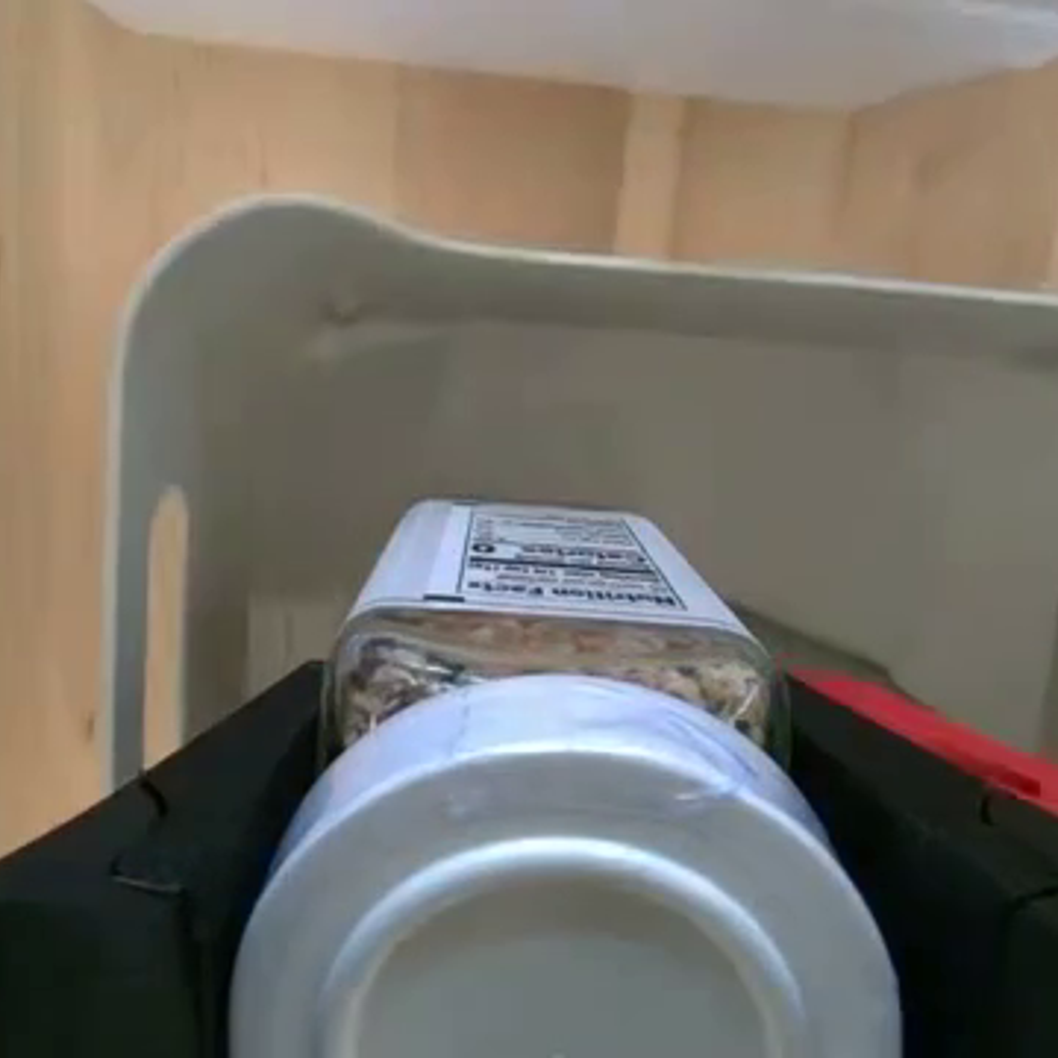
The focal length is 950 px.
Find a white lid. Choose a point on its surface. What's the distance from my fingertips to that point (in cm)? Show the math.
Where the fingertips would meet: at (526, 704), depth ~ 11.0 cm
White lid: at (562, 891), depth ~ 6.3 cm
Forward = object depth - fingertip depth = 6.3 - 11.0 = -4.7 cm
Right of the fingertips ~ -0.2 cm
Down from the fingertips ~ 0.4 cm
Total distance = sqrt(forward**2 + right**2 + down**2) = sqrt((-4.7)**2 + (-0.2)**2 + 0.4**2) = 4.7 cm
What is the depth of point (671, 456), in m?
0.20
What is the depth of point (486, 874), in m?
0.06
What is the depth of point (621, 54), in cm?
18.9
